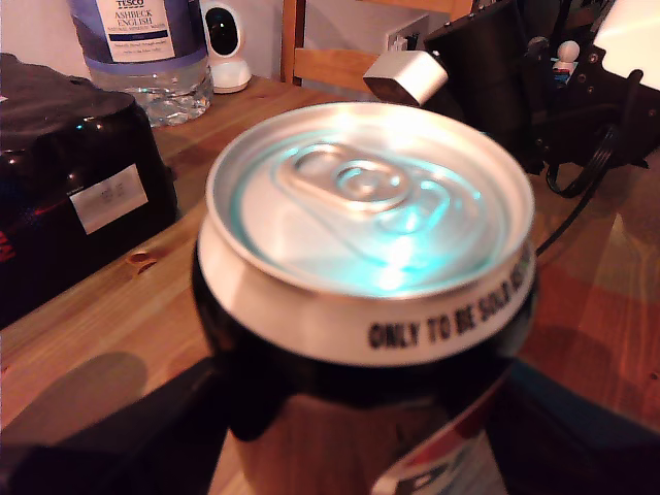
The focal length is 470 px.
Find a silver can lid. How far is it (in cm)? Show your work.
Position in the image: (361, 200)
Opposite edges: (207, 200), (532, 200)
Span in the image = 532 - 207 = 325 px
Physical span ~ 5.1 cm
Distance from the camera = focal length * physical span / span in the image = 470 * 5.1 / 325 = 7.4 cm
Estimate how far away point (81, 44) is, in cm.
55.7
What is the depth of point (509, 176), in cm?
7.8
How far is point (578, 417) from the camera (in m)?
0.087
